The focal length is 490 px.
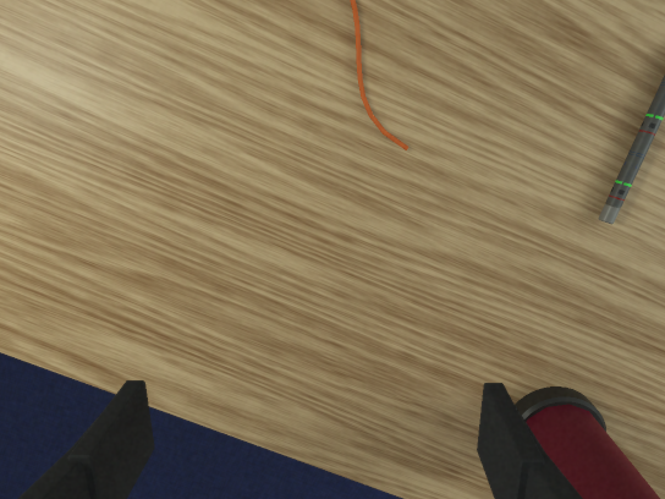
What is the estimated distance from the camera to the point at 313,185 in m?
0.40

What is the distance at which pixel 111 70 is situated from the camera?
0.38 meters

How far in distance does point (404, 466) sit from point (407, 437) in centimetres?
3.4

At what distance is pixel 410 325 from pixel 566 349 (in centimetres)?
14.6

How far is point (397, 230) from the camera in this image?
412 mm

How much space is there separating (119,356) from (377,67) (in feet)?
1.11

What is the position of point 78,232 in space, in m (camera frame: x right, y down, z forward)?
(-0.215, -0.014, 0.416)

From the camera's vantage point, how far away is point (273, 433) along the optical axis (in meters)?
0.47

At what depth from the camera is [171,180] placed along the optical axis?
402 millimetres

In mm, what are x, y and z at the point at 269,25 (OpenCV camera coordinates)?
(-47, -169, 368)

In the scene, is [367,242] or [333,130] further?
[367,242]

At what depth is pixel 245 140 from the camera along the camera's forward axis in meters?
0.39

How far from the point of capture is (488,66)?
0.37 meters

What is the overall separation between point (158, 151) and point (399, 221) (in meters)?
0.20

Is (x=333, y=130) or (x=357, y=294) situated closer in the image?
(x=333, y=130)

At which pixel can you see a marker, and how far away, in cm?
(646, 133), 37.6 cm

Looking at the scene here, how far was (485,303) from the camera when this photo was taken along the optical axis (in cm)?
43.0
